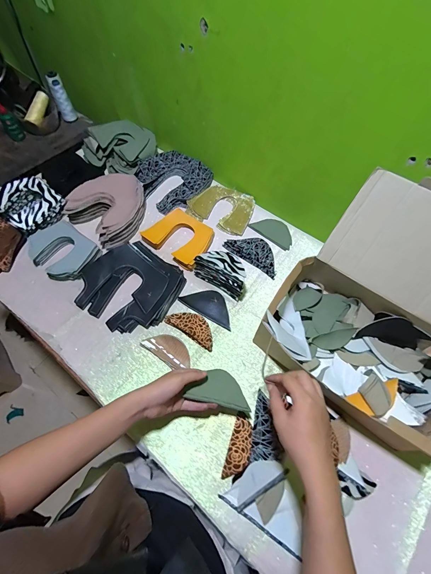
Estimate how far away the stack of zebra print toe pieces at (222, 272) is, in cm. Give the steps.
Endpoints: (194, 258), (244, 288)
Real size ≈ 12.8 cm
Size in the image = √((244 - 194)² + (288 - 258)²) = 58 px
Focal length ≈ 280 px
Depth = focal length × real size / size in the image = 280 × 12.8 / 58 = 61.8 cm
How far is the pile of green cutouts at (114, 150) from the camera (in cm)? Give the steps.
Endpoints: (81, 147), (157, 147)
Real size ≈ 21.5 cm
Size in the image = 157 - 81 = 76 px
Depth = focal length × real size / size in the image = 280 × 21.5 / 76 = 79.2 cm
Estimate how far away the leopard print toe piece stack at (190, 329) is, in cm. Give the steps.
Endpoints: (165, 317), (212, 348)
Real size ≈ 12.0 cm
Size in the image = √((212 - 165)² + (348 - 317)²) = 56 px
Depth = focal length × real size / size in the image = 280 × 12.0 / 56 = 60.0 cm
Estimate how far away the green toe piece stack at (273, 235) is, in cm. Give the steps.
Endpoints: (250, 223), (289, 249)
Real size ≈ 12.3 cm
Size in the image = √((289 - 250)² + (249 - 223)²) = 47 px
Depth = focal length × real size / size in the image = 280 × 12.3 / 47 = 73.3 cm
